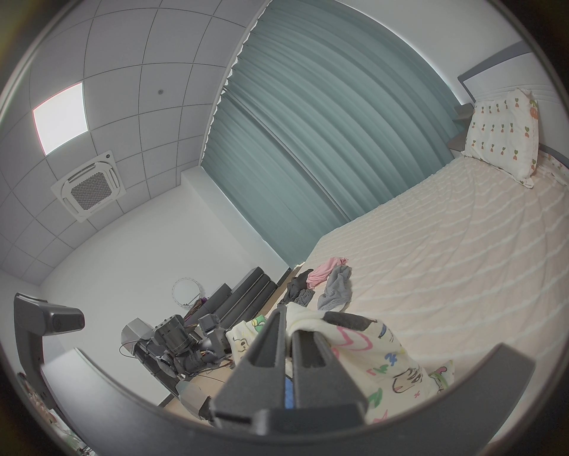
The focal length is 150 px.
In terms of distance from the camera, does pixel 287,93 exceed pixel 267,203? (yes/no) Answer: no
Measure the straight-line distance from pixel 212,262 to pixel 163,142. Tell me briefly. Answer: Roughly 2.16 metres.
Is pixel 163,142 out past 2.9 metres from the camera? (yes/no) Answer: no
